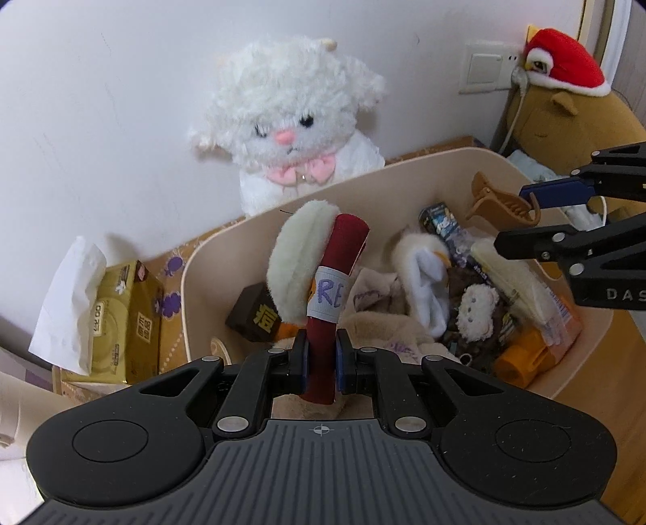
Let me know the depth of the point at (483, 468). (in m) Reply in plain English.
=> The point at (483, 468) appears at a camera distance of 0.042 m.
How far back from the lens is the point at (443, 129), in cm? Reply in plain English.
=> In camera coordinates, the point at (443, 129) has a depth of 40.0 cm.
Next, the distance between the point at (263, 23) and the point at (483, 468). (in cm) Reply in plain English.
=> The 3D distance between the point at (263, 23) and the point at (483, 468) comes to 28.4 cm.
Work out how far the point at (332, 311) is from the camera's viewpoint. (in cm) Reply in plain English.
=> The point at (332, 311) is at a depth of 12.3 cm.
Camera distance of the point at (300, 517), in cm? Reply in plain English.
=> In camera coordinates, the point at (300, 517) has a depth of 3.6 cm.
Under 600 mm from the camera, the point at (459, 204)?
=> yes
